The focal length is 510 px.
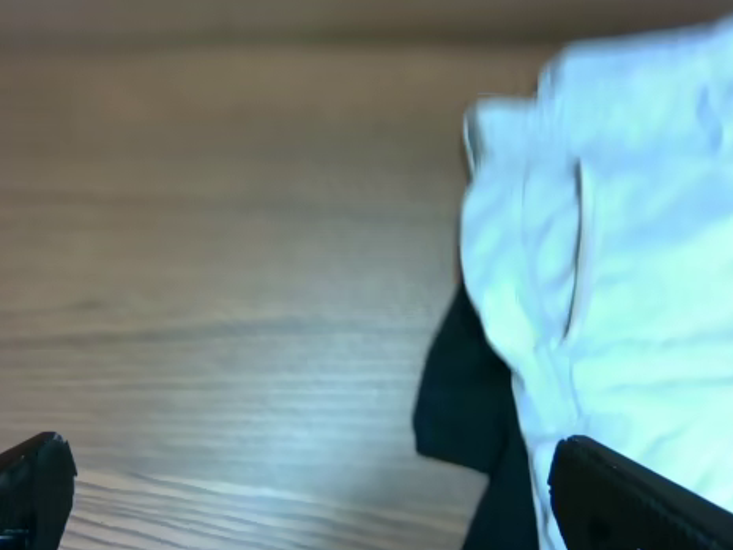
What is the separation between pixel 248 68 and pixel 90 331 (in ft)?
0.864

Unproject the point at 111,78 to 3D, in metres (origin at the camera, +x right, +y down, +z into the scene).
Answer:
(-0.234, -0.181, 0.444)

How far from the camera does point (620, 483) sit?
0.260 ft

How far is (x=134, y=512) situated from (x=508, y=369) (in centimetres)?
26.9

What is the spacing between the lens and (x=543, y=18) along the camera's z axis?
43.6 cm

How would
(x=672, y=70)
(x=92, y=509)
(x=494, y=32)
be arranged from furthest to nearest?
(x=494, y=32) > (x=672, y=70) > (x=92, y=509)

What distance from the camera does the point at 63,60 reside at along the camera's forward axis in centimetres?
45.0

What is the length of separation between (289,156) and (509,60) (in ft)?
0.682

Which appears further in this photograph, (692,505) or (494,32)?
(494,32)

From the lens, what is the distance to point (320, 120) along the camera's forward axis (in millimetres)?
431

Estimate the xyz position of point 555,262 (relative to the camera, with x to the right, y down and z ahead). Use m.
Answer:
(0.122, -0.008, 0.349)

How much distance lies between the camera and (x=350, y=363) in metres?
0.366

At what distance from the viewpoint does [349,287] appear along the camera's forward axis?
38.4 centimetres

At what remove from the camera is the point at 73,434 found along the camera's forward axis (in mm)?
344

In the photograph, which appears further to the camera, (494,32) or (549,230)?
(494,32)

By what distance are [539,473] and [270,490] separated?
17.0 centimetres

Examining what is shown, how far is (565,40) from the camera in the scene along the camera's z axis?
0.456 meters

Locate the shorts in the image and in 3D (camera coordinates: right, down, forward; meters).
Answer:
[645,263], at (0.169, -0.007, 0.332)
